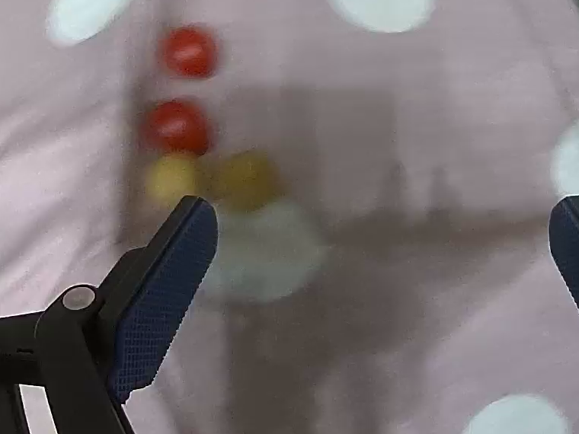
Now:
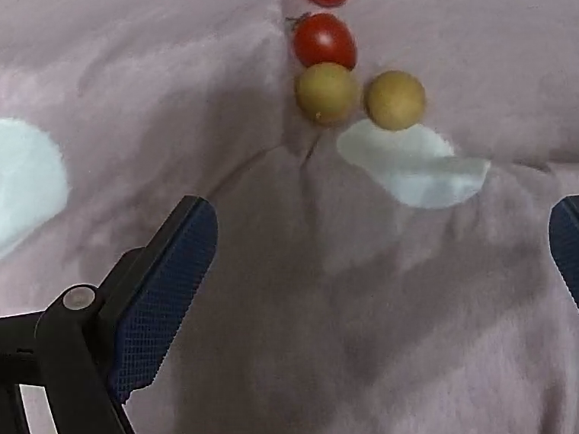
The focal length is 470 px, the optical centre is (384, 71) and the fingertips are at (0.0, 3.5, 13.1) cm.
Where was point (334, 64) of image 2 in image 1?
[183, 152]
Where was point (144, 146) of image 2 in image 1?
[27, 236]
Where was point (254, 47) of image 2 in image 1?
[105, 145]
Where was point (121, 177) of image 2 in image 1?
[12, 263]
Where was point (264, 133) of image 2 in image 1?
[111, 230]
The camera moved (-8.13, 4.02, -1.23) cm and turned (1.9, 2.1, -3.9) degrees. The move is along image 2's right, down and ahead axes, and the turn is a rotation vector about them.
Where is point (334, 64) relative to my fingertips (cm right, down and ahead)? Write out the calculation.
Same point in image 1: (183, 152)
Lens distortion: too large to triangulate
Depth by eye ≈ 20.2 cm
Right of the camera = (x - centre x) * depth / focal length = (334 - 384) * 20.2 / 470 = -2.1 cm
Down from the camera = (y - centre y) * depth / focal length = (64 - 71) * 20.2 / 470 = -0.3 cm
Offset = (right, down, depth) - fingertips = (-2.1, -0.3, 20.2) - (0.0, 3.5, 13.1) = (-2.1, -3.8, 7.1) cm
Between the fingers? no
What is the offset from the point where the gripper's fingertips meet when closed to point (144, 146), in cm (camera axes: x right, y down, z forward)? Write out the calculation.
Same point in image 1: (27, 236)
Lens distortion: too large to triangulate
Depth by eye ≈ 16.3 cm
Right of the camera ≈ -9.3 cm
Down from the camera ≈ 2.9 cm
Offset = (right, down, depth) - fingertips = (-9.3, 2.9, 16.3) - (0.0, 3.5, 13.1) = (-9.3, -0.6, 3.2) cm
Between the fingers? no
